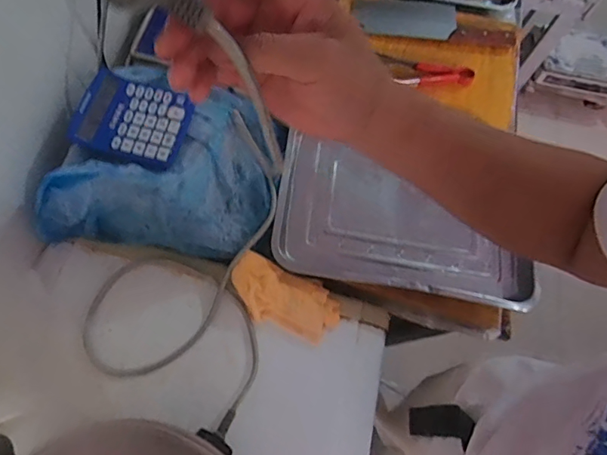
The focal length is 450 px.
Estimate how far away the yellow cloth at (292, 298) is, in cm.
64.3
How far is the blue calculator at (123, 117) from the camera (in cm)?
61.9
